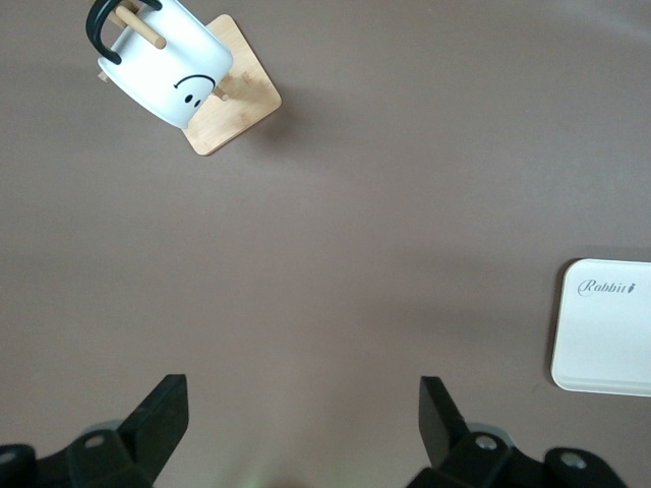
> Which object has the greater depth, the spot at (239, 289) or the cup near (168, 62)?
spot at (239, 289)
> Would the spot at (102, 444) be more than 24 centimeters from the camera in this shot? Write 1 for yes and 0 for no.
0
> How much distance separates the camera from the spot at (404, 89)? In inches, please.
24.0
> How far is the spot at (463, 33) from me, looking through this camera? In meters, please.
0.596
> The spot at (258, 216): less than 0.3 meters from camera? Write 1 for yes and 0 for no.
0
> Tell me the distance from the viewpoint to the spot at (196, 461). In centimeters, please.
71.0
